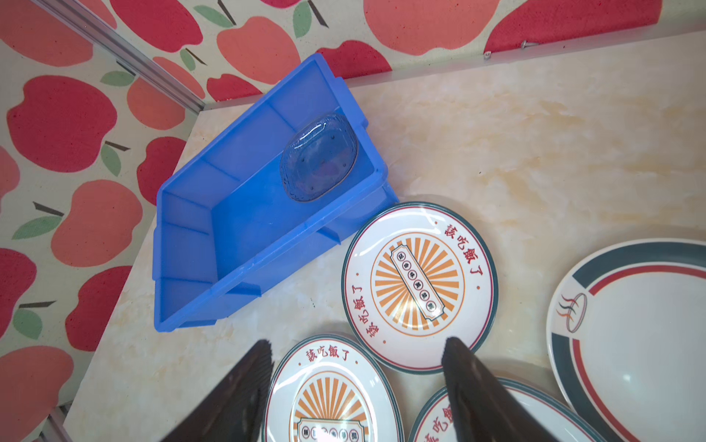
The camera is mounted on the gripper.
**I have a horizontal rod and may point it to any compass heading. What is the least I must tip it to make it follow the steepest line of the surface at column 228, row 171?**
Approximately 86°

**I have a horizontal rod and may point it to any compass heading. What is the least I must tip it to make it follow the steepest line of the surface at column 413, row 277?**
Approximately 1°

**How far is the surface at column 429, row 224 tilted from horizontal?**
Approximately 20°

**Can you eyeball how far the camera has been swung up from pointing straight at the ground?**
Approximately 31°

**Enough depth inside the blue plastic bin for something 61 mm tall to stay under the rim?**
Yes

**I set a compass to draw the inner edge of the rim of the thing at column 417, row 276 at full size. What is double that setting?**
Approximately 164 mm

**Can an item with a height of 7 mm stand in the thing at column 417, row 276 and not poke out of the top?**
Yes

